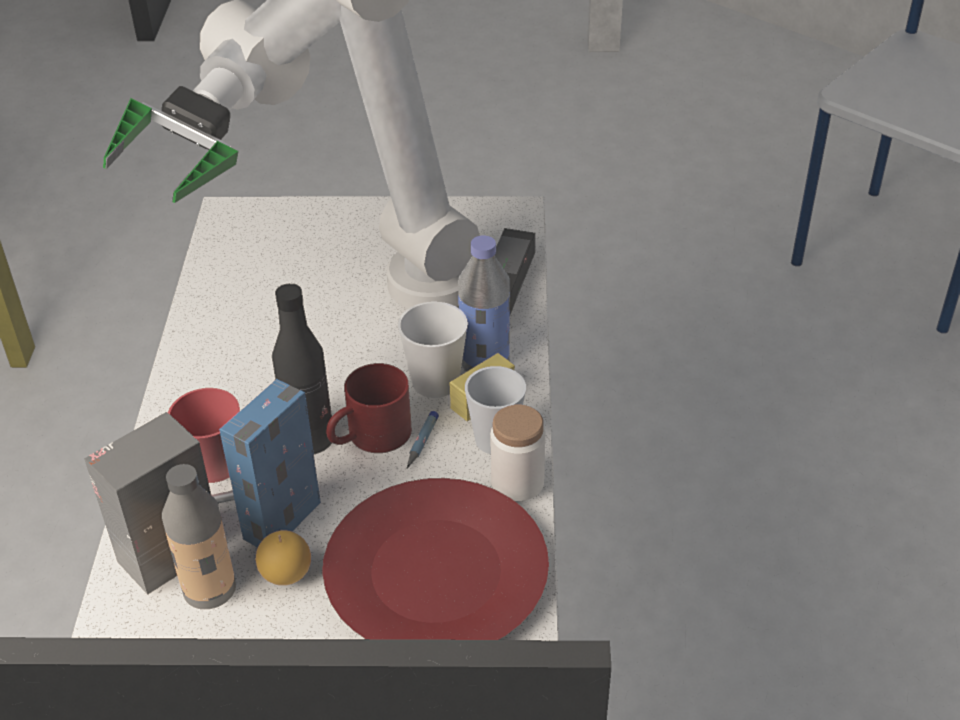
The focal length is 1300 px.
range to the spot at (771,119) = 361 cm
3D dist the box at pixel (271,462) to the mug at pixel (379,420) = 18 cm
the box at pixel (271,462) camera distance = 139 cm
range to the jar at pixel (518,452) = 145 cm
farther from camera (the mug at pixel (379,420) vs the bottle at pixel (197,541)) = The mug
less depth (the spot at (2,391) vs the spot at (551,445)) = The spot at (551,445)
